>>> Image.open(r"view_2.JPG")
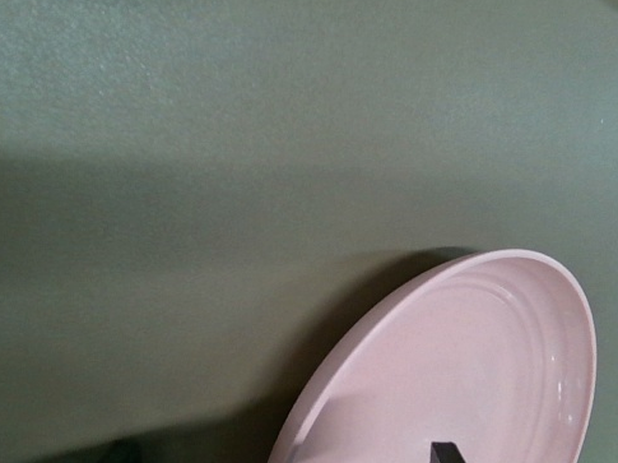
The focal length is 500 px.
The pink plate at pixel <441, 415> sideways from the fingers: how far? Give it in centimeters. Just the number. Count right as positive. 6.6
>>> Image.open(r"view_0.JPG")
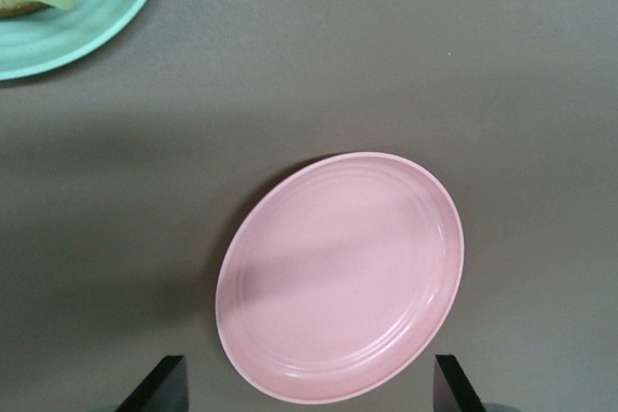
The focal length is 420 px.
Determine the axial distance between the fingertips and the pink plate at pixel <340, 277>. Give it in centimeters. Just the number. 16.0
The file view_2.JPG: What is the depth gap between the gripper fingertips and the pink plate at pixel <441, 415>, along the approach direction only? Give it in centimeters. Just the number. 5.8
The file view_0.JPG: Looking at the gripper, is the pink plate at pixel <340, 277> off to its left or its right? right
